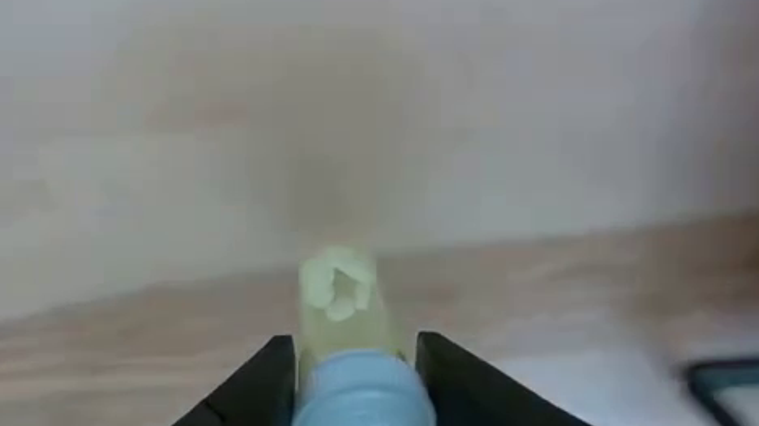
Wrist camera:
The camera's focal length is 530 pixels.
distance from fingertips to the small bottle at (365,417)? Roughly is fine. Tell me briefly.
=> Close to 25 mm.
